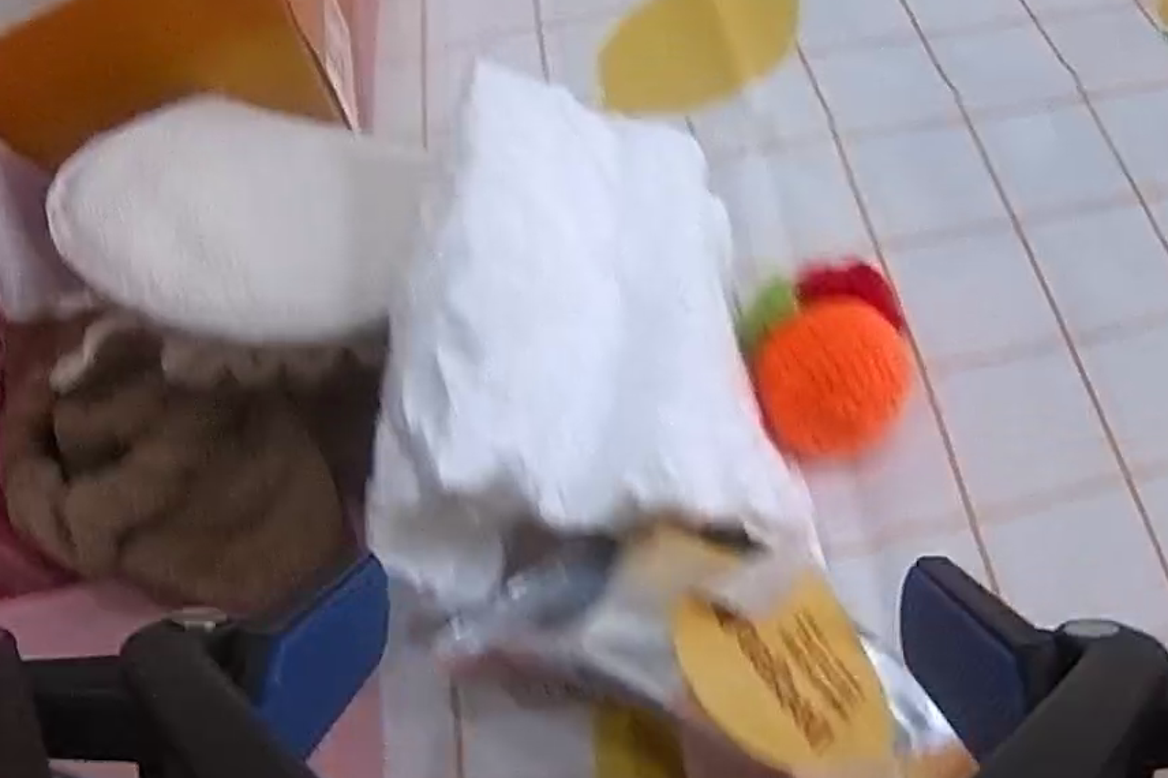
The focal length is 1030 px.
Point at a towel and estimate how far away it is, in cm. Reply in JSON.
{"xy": [568, 378], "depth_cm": 21.7}
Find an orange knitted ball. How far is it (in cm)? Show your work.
Location: (834, 373)
Endpoints: (809, 304), (858, 452)
Size in the image = √((858 − 809)² + (452 − 304)²) = 156 px
Actual size ≈ 4.1 cm
Depth = focal length × actual size / size in the image = 1030 × 4.1 / 156 = 27.1 cm
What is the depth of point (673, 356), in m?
0.24
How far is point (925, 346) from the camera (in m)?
0.30
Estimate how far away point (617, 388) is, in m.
0.23
